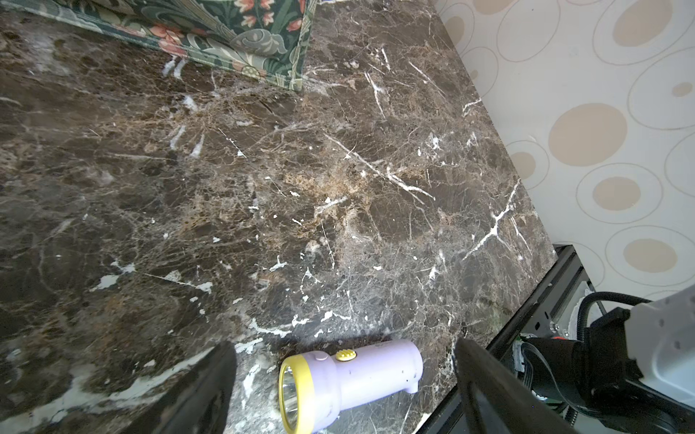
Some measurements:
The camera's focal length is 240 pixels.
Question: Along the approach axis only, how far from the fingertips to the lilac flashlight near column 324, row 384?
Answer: Roughly 0.036 m.

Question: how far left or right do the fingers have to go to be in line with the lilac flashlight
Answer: From here, 0.013 m left.

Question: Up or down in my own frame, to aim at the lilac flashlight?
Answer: The answer is down.

